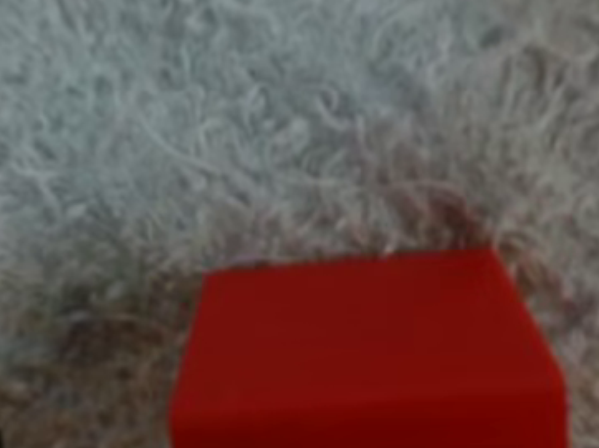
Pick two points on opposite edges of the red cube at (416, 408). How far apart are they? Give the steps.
True size ≈ 3.7 cm
Opposite edges: (172, 408), (565, 408)
Size in pixels = 565 − 172 = 393 px
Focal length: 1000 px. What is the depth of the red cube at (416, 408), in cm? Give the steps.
Depth = focal length × true size / size in pixels = 1000 × 3.7 / 393 = 9.4 cm
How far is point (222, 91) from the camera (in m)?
0.127
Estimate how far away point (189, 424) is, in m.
0.089
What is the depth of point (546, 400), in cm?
9.5
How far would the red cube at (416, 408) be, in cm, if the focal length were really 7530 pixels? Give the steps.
Depth = focal length × true size / size in pixels = 7530 × 3.7 / 393 = 70.9 cm
